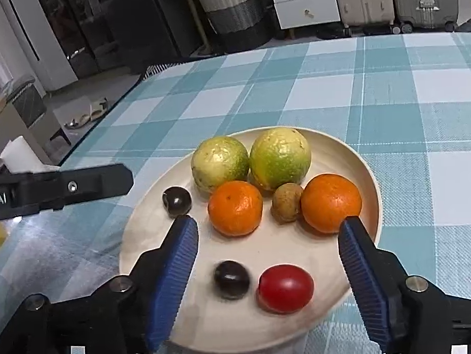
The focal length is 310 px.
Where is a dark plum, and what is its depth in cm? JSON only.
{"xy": [232, 280], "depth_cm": 18.4}
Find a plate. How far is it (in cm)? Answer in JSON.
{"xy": [373, 202], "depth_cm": 19.9}
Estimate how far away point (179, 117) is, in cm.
43.6
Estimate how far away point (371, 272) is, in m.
0.08
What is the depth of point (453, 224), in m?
0.19
